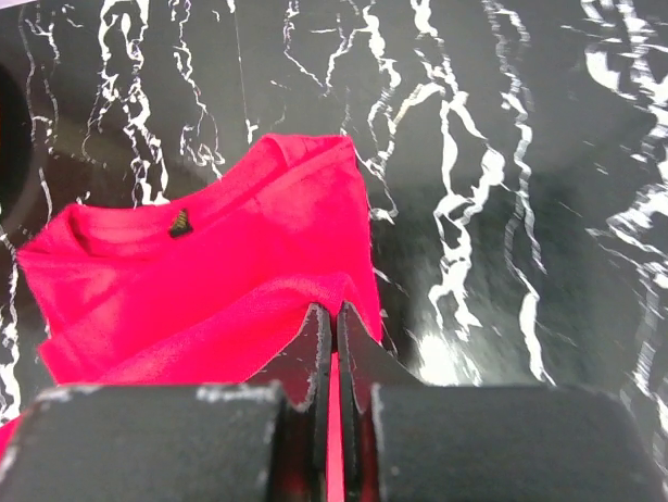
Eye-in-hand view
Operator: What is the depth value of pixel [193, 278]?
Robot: 25.0 centimetres
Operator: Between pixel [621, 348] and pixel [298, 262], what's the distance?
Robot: 19.7 centimetres
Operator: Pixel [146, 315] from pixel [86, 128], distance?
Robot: 15.3 centimetres
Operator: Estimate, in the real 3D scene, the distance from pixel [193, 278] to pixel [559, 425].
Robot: 24.0 centimetres
